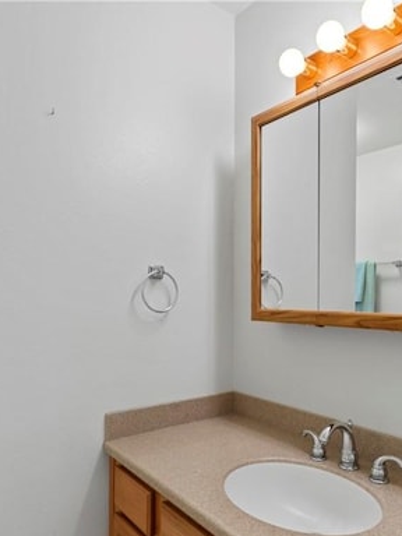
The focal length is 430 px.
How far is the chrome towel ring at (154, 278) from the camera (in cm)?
160.0
